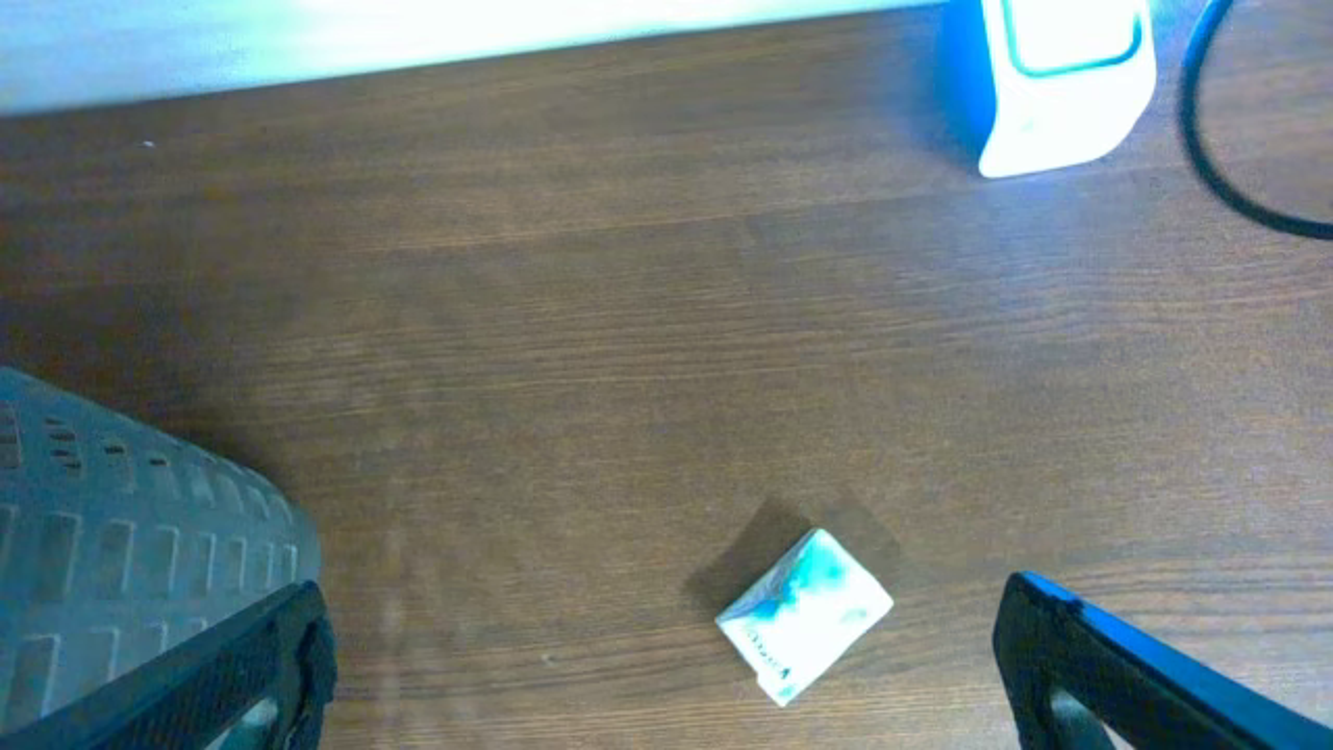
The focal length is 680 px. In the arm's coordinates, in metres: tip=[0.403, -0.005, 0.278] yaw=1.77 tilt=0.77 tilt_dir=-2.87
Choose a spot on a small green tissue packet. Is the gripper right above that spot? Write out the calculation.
Small green tissue packet: pixel (817, 601)
Spot straight below the gripper: (705, 602)
Gap right in the image: about 0.056 m
Gap up in the image: about 0.002 m
Image right, in the arm's axes = (cos(yaw), sin(yaw)) = (cos(1.77), sin(1.77)) = (-0.198, 0.980)
Image up, in the arm's axes = (-sin(yaw), cos(yaw)) = (-0.980, -0.198)
Move = gap right * image right + gap up * image up = 0.056 * (-0.198, 0.980) + 0.002 * (-0.980, -0.198) = (-0.013, 0.054) m
New position = tip + move = (0.403, -0.005) + (-0.013, 0.054) = (0.390, 0.049) m
Distance to move = sqrt((-0.013)^2 + 0.054^2) = 0.056 m
Lined up (within 0.02 m)? 0.056 >= 0.02, so no
